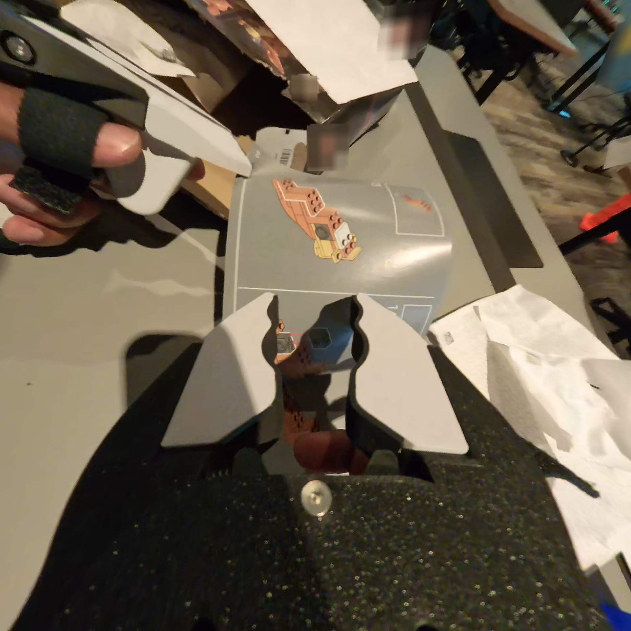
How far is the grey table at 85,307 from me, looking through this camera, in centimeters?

16.9 cm.

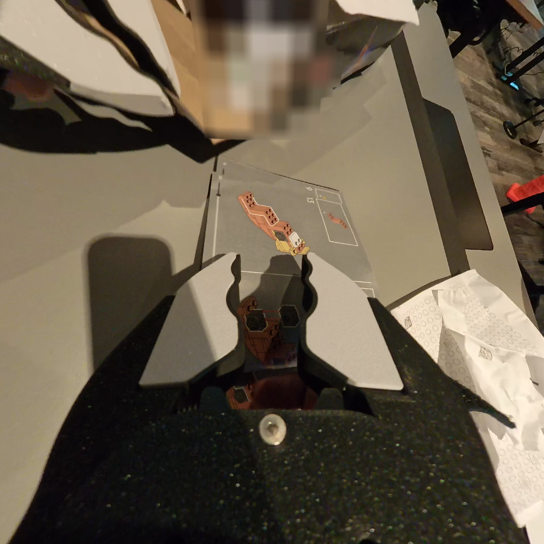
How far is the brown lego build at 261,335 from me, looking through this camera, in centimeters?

13.4 cm.

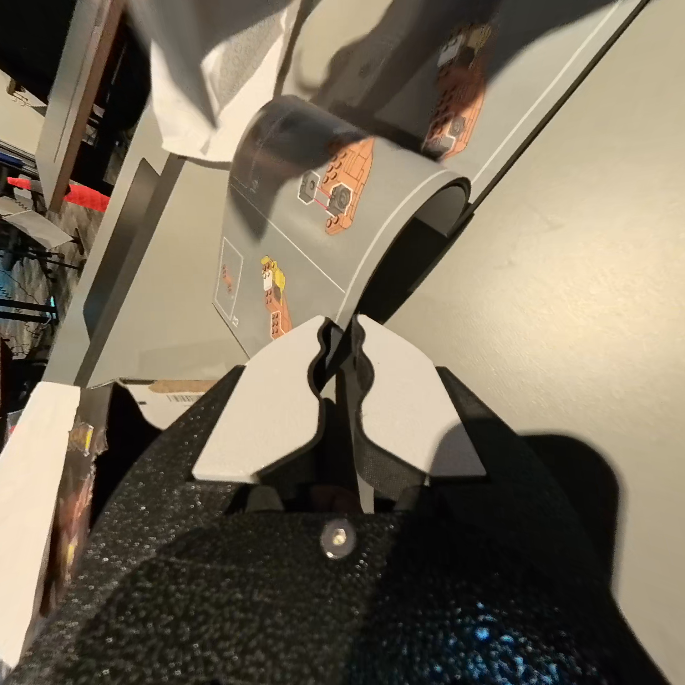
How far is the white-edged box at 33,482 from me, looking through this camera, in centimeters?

17.6 cm.

